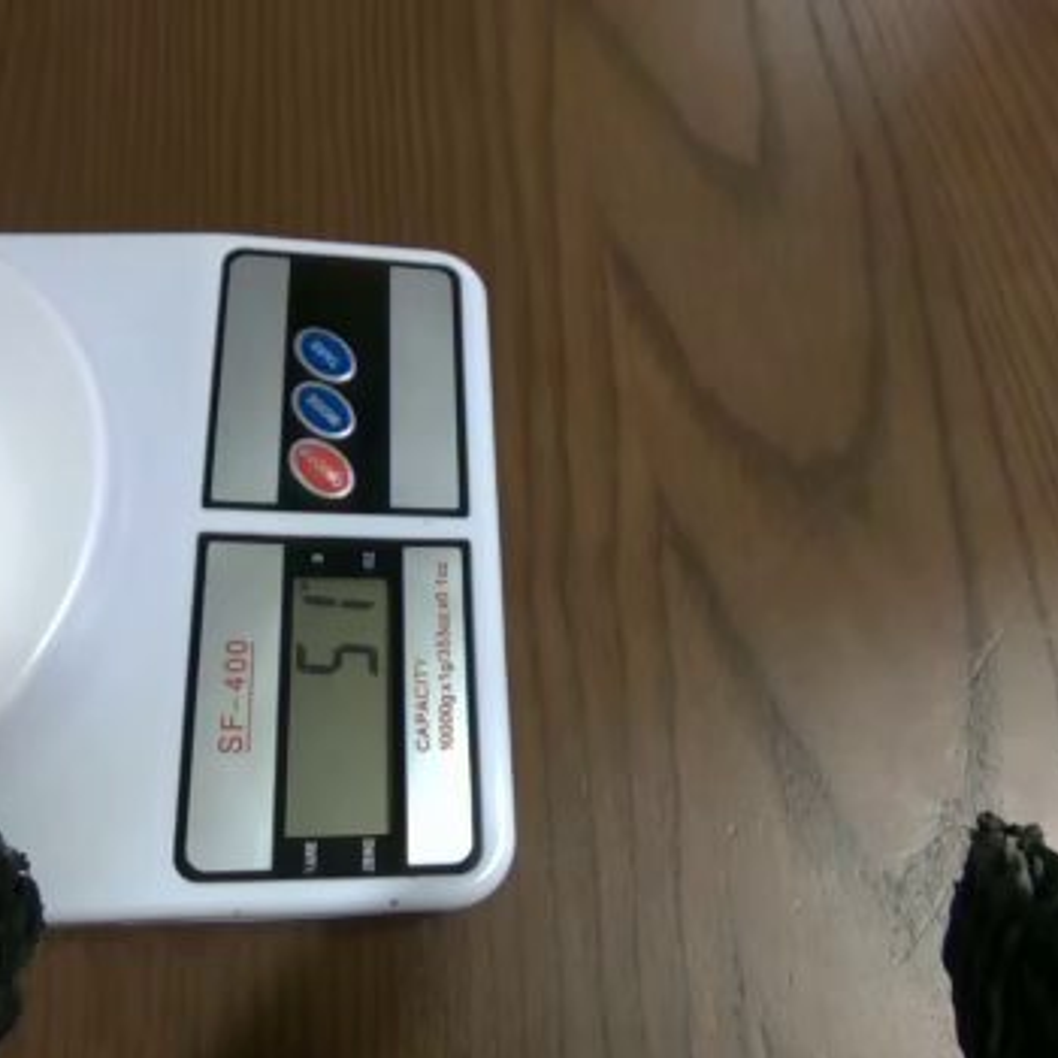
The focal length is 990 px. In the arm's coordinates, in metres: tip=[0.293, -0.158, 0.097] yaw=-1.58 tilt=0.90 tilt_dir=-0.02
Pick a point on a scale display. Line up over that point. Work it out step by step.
Scale display: pixel (337, 693)
Going straight down, the gripper lands at: (485, 951)
Error right in the picture ≈ -0.030 m
Error up in the picture ≈ 0.046 m
Picture right, in the arm's axes = (cos(yaw), sin(yaw)) = (cos(-1.58), sin(-1.58)) = (-0.009, -1.000)
Picture up, in the arm's axes = (-sin(yaw), cos(yaw)) = (1.000, -0.009)
Move = error right × picture right + error up × picture up = -0.030 × (-0.009, -1.000) + 0.046 × (1.000, -0.009) = (0.046, 0.030) m
Target = tip + move = (0.293, -0.158) + (0.046, 0.030) = (0.339, -0.128) m
Distance to move = √(0.046² + 0.030²) = 0.055 m
Lined up before moving (within 0.02 m)? 0.055 ≥ 0.02, so no
